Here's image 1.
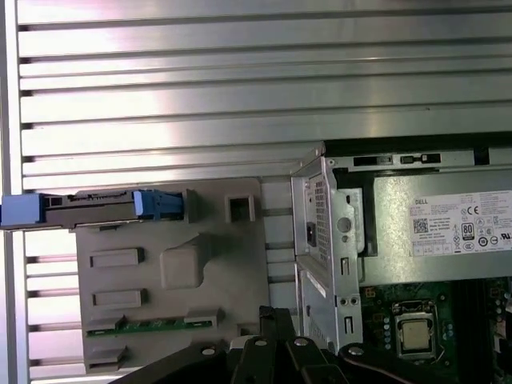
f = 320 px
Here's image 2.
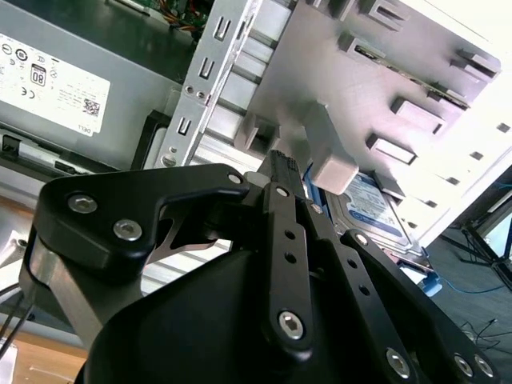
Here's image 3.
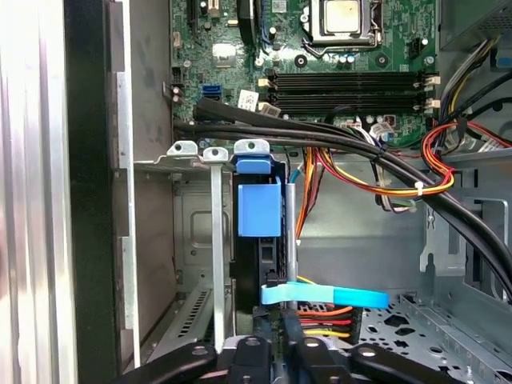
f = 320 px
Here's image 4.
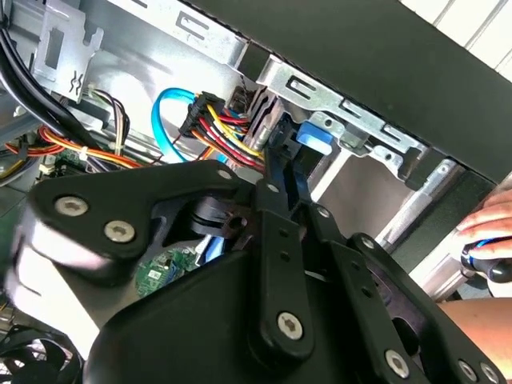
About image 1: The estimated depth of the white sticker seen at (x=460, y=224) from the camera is 8.7 inches.
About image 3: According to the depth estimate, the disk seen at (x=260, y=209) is 6.1 inches from the camera.
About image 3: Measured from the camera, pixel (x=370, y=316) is 10.9 inches away.
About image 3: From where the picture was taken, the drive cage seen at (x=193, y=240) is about 12.3 inches away.
